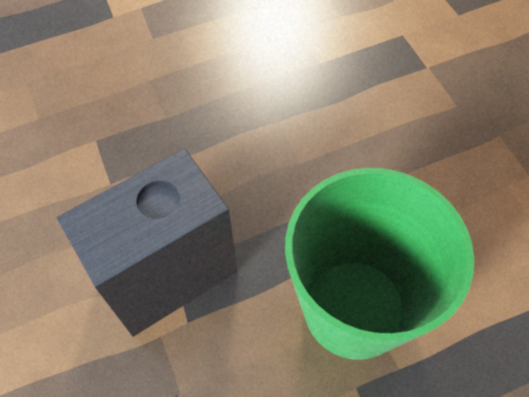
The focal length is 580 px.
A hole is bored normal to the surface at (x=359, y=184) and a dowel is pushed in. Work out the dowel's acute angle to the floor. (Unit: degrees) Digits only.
9
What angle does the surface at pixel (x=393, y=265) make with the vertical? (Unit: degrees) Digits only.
9
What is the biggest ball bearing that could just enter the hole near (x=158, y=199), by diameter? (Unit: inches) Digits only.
0.8
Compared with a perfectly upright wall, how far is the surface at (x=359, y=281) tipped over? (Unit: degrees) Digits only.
90
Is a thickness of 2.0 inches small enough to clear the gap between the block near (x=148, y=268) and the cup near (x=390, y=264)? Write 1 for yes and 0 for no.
0
